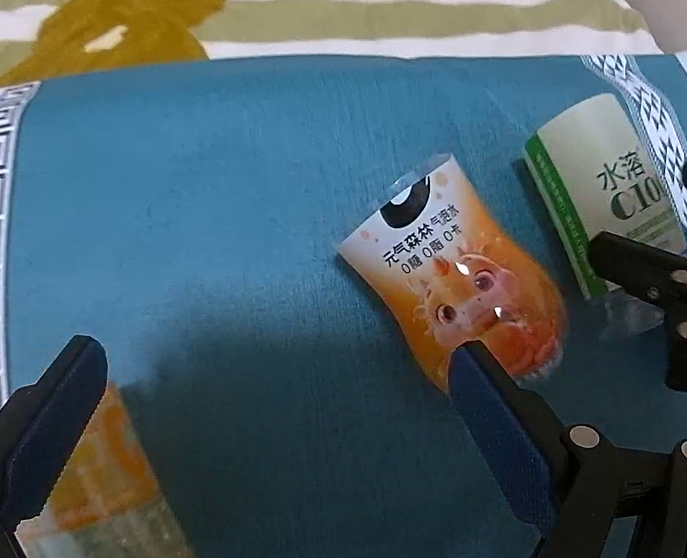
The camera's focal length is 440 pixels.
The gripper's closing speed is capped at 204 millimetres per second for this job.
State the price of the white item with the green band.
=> I can't tell its price from the photo.
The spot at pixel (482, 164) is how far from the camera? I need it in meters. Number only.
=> 0.219
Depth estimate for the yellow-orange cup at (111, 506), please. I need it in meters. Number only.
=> 0.107
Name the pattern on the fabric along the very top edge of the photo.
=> Green and white stripes
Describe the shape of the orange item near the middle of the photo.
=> It is wide at its flat end and narrows towards the middle before bulging into a rounded end.
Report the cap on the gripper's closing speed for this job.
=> The closing speed is capped at 204 millimetres per second.
